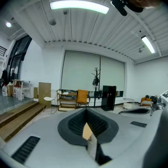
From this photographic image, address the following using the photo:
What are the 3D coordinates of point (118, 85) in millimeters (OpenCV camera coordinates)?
(2030, 110, 2578)

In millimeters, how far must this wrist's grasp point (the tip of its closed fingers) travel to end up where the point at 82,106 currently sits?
2228

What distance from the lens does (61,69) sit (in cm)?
204.9

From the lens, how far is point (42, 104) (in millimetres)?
1711

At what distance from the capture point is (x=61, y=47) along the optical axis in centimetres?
197.7

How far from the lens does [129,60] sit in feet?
8.06

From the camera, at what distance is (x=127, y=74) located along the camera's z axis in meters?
2.47

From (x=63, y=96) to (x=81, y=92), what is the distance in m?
0.90

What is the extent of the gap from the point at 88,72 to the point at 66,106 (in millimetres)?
1816

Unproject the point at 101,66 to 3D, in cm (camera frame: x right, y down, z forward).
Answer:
(89.8, -94.3, 242.9)

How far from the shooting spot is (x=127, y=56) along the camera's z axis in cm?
228.1

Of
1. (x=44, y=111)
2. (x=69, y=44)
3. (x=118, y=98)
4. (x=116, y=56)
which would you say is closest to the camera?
(x=44, y=111)

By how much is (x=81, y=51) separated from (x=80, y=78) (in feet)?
4.61

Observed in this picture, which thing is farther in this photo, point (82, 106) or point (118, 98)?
point (118, 98)

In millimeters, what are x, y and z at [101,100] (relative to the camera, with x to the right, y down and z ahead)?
(852, 798, 2275)

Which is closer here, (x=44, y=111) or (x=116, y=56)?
(x=44, y=111)

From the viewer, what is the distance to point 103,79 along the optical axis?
2.44 metres

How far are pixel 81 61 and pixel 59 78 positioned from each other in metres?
1.27

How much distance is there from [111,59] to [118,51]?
66.9cm

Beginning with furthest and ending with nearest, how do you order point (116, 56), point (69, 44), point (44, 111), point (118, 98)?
point (118, 98)
point (116, 56)
point (69, 44)
point (44, 111)

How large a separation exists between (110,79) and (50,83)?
2950mm

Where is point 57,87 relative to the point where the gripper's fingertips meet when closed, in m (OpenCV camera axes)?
(-1.127, 0.079, 1.858)

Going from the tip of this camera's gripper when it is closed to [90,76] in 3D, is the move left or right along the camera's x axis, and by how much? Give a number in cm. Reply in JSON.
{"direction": "right", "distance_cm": 29.2}

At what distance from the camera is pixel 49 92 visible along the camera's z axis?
74.47 inches

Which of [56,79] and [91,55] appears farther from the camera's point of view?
[91,55]

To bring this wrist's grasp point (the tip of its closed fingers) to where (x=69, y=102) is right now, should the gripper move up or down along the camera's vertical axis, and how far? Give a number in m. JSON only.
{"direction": "down", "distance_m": 0.734}

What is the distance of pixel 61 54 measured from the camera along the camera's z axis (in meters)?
1.97
